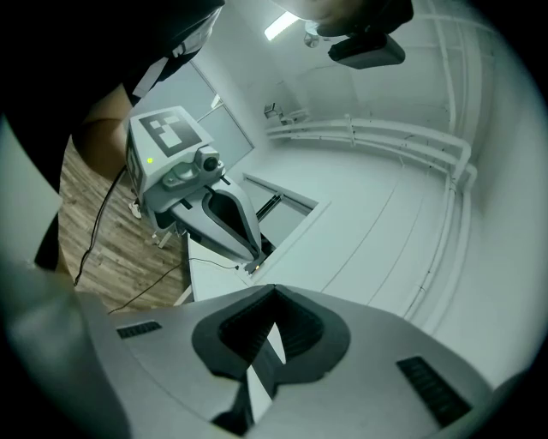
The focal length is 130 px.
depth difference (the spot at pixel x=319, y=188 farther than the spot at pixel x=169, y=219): 1.40 meters
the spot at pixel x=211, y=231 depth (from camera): 0.12 meters
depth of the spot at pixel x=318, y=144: 2.15 meters
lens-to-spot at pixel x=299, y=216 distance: 1.81 meters
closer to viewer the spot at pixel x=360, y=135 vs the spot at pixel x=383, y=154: The spot at pixel x=383, y=154
